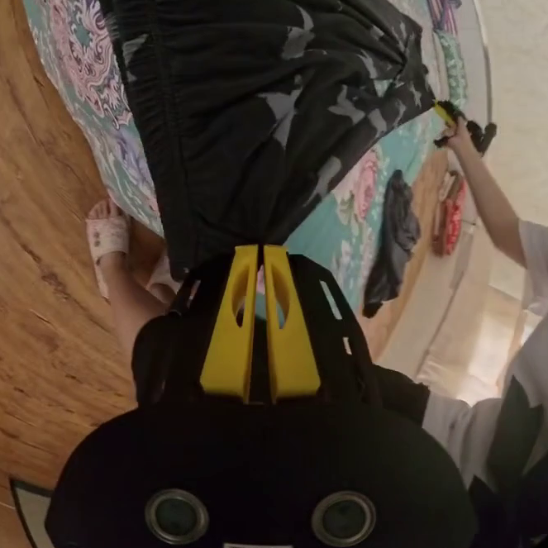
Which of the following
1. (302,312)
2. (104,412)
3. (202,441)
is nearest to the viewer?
(202,441)

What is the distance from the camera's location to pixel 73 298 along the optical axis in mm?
497

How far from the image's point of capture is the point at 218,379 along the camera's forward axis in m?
0.065

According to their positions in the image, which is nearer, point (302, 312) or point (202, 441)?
point (202, 441)

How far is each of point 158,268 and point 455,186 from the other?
6.864ft

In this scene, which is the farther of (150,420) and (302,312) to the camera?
(302,312)

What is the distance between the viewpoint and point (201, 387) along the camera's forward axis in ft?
0.209

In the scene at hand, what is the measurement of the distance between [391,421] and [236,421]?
4.0cm

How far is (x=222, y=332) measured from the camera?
78 mm

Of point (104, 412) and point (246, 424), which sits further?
point (104, 412)

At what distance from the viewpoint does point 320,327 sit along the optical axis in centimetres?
8.2

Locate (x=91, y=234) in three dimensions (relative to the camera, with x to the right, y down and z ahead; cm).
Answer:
(-44.0, -8.6, 45.3)

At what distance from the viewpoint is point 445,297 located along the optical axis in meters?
1.503

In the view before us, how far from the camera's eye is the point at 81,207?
1.492ft

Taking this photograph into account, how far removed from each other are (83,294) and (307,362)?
27.28 inches

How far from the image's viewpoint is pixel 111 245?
469 mm

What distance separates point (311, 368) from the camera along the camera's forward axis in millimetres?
70

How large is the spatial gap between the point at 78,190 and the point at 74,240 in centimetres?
12.8

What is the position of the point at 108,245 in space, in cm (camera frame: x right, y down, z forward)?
(-38.9, -6.0, 46.4)

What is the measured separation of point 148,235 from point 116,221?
109 millimetres

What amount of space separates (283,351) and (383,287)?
55.9 cm

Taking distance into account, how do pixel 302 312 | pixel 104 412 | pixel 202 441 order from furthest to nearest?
pixel 104 412 > pixel 302 312 > pixel 202 441

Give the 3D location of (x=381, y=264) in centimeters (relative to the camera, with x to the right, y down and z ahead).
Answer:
(27.3, -2.1, 55.8)
